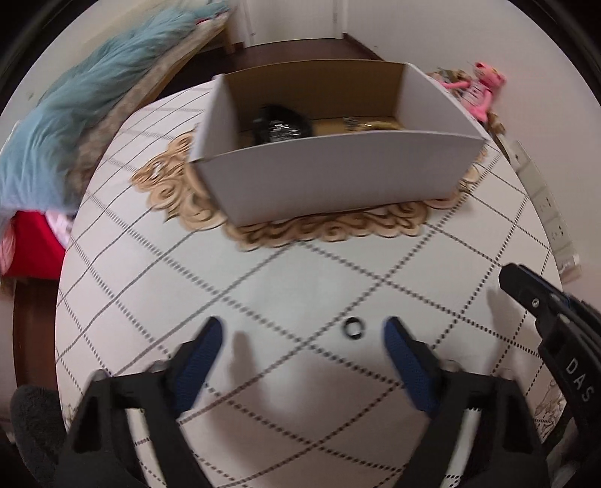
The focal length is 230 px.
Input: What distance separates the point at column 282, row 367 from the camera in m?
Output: 0.126 meters.
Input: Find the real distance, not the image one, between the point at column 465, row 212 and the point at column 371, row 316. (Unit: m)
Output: 0.126 meters.
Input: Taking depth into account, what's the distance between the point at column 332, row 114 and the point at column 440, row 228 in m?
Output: 0.149 meters.
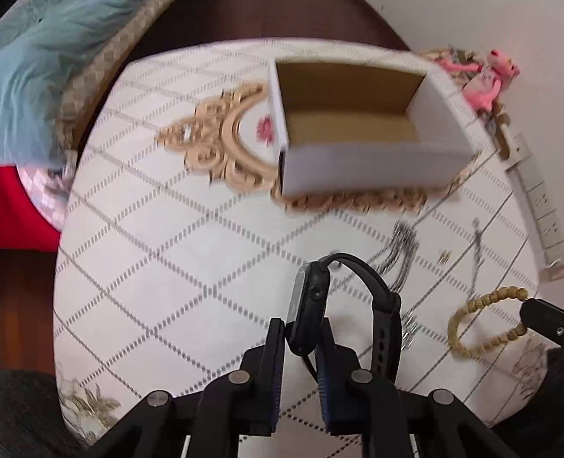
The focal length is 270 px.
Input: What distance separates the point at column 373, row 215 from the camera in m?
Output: 0.239 meters.
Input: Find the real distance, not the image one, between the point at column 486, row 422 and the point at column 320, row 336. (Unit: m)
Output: 0.257 meters.
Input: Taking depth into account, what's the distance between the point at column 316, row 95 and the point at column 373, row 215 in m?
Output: 0.146 meters.
